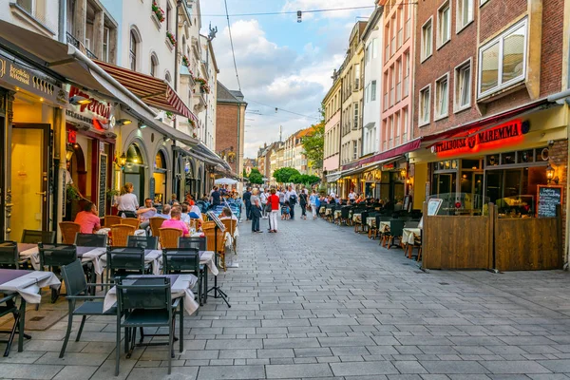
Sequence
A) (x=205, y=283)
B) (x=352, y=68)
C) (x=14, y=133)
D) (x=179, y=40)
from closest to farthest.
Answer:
(x=205, y=283) < (x=14, y=133) < (x=179, y=40) < (x=352, y=68)

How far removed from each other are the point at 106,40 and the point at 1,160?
20.7 ft

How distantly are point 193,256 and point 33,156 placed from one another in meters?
5.03

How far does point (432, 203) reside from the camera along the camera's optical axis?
10.7 meters

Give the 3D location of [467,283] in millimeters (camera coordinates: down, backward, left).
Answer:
(1769, -8445, -3457)

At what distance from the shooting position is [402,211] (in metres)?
15.8

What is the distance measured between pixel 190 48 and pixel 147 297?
25152mm

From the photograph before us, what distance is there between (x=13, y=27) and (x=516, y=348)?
703cm

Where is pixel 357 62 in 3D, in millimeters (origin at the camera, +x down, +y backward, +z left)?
(-10179, -35594, -5789)

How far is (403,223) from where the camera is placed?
12.8m

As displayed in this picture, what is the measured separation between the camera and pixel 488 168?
14016 mm

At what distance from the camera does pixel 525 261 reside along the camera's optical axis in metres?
9.64

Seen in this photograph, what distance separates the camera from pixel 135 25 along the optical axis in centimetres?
1454

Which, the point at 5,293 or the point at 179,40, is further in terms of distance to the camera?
the point at 179,40

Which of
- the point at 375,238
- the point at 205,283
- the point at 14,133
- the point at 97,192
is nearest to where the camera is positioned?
the point at 205,283

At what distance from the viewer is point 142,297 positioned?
163 inches

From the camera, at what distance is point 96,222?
8.21 metres

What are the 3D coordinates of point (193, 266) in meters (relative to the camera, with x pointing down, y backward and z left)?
(1.05, -6.15, 1.26)

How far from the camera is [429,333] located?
543cm

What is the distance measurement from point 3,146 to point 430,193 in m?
15.8

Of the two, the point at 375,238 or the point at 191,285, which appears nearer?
the point at 191,285

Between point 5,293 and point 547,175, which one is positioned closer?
point 5,293

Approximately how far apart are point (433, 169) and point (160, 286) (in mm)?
16767
